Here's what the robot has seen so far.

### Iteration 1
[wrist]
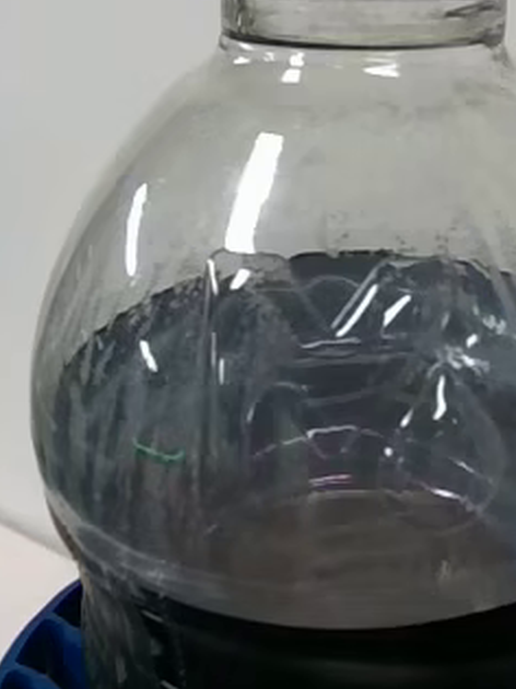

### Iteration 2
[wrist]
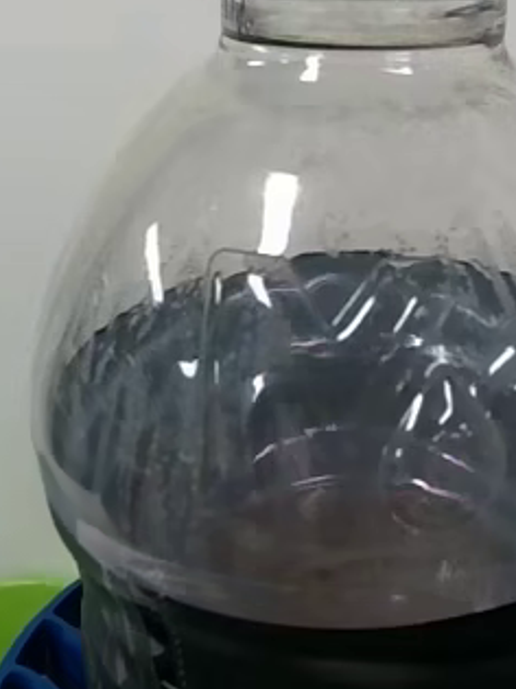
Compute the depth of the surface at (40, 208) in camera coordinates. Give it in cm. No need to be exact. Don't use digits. Twenty-nine centimetres
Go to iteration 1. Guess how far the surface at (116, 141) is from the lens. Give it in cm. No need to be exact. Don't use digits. Fifty-nine centimetres
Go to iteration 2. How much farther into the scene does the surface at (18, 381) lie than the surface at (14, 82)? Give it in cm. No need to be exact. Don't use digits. Six centimetres
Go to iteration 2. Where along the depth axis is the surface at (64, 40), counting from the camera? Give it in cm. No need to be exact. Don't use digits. Twenty-six centimetres
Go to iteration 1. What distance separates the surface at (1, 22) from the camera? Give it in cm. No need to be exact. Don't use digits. Sixty-four centimetres
